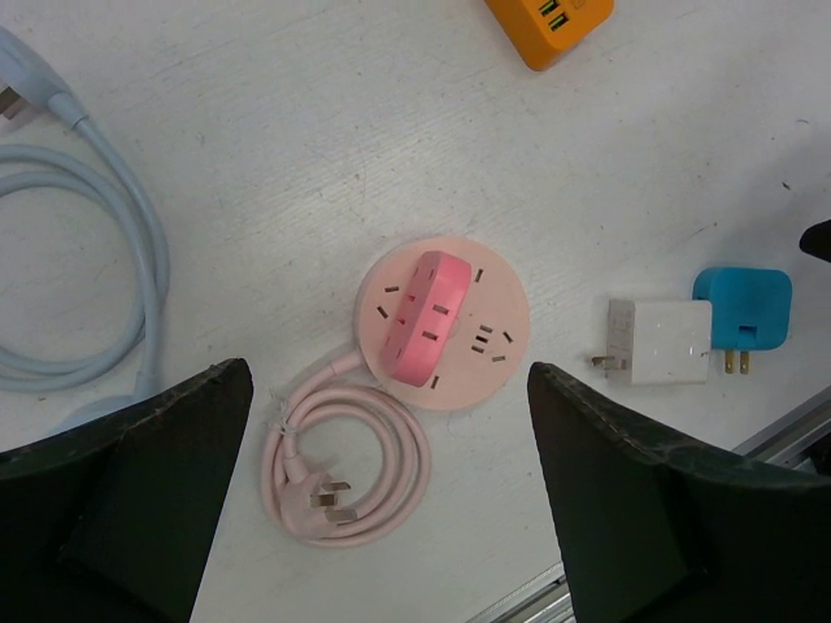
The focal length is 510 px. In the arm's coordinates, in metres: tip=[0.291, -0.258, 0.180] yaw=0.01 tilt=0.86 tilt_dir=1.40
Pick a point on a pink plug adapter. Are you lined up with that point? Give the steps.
Pink plug adapter: at (431, 304)
Spot straight below the gripper: (343, 331)
Error right in the image ≈ 0.032 m
Error up in the image ≈ 0.019 m
Image right, in the arm's axes = (cos(yaw), sin(yaw)) = (cos(0.01), sin(0.01)) = (1.000, 0.010)
Image up, in the arm's axes = (-sin(yaw), cos(yaw)) = (-0.010, 1.000)
Move = error right × image right + error up × image up = 0.032 × (1.000, 0.010) + 0.019 × (-0.010, 1.000) = (0.032, 0.019) m
Target = tip + move = (0.291, -0.258) + (0.032, 0.019) = (0.323, -0.239) m
Length of the move = √(0.032² + 0.019²) = 0.037 m
Lined up (within 0.02 m)? 0.037 ≥ 0.02, so no
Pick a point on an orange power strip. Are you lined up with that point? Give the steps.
Orange power strip: at (543, 29)
Spot straight below the gripper: (343, 331)
Error right in the image ≈ 0.109 m
Error up in the image ≈ 0.171 m
Image right, in the arm's axes = (cos(yaw), sin(yaw)) = (cos(0.01), sin(0.01)) = (1.000, 0.010)
Image up, in the arm's axes = (-sin(yaw), cos(yaw)) = (-0.010, 1.000)
Move = error right × image right + error up × image up = 0.109 × (1.000, 0.010) + 0.171 × (-0.010, 1.000) = (0.107, 0.172) m
Target = tip + move = (0.291, -0.258) + (0.107, 0.172) = (0.398, -0.086) m
Length of the move = √(0.107² + 0.172²) = 0.203 m
Lined up (within 0.02 m)? 0.203 ≥ 0.02, so no
